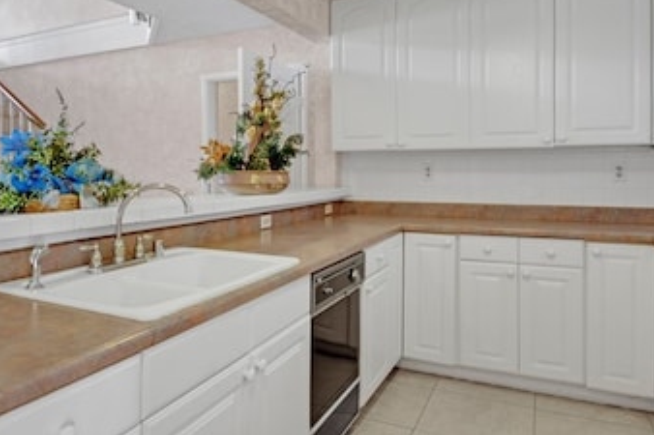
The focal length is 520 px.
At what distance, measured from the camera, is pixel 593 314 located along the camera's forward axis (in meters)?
2.88

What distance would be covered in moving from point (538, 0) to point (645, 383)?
212 centimetres

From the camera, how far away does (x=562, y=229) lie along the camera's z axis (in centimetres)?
302

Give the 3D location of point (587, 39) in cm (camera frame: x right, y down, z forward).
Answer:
(143, -101, 306)

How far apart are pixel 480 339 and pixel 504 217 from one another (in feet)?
2.89

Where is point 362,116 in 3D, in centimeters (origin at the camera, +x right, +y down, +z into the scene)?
(22, -70, 356)

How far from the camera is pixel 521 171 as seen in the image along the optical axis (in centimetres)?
352

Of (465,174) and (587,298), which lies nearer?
(587,298)

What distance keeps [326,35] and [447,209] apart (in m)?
1.48

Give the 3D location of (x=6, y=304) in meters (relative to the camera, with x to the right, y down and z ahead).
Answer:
(-0.81, 0.22, 1.23)

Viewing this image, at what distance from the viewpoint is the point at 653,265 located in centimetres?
275

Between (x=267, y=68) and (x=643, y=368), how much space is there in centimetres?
259

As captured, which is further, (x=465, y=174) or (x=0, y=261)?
(x=465, y=174)

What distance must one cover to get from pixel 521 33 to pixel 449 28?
413 mm

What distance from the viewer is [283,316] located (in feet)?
5.64

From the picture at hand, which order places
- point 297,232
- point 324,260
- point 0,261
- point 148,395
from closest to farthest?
point 148,395 < point 0,261 < point 324,260 < point 297,232

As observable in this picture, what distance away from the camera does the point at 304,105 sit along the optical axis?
3.72 meters

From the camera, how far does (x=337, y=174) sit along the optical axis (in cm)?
386

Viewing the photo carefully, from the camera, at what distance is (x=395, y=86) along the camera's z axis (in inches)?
136

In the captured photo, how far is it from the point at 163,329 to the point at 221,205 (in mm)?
1314

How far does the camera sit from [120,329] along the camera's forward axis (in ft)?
3.54

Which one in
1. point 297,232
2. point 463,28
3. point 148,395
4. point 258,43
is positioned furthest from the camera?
point 258,43

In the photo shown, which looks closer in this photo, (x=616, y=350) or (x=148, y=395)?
(x=148, y=395)
